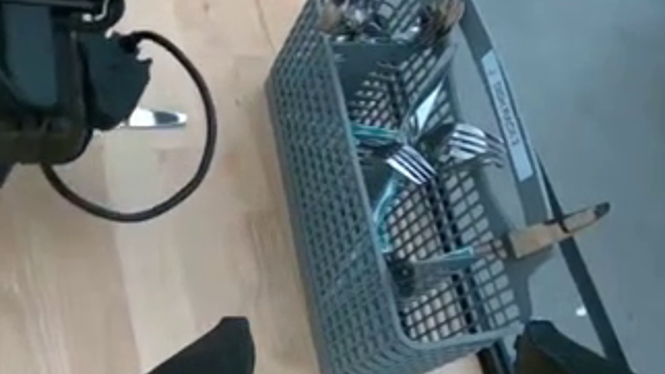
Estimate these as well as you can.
1. Depth of the point at <546, 116> from the viewer? (Unit: feet)
Its depth is about 7.2 feet.
2. is the point at <575, 106> more distant from the lens than the point at <343, 348>
Yep
3. The point at <645, 217> — depth? (Unit: feet)
Around 7.0 feet.
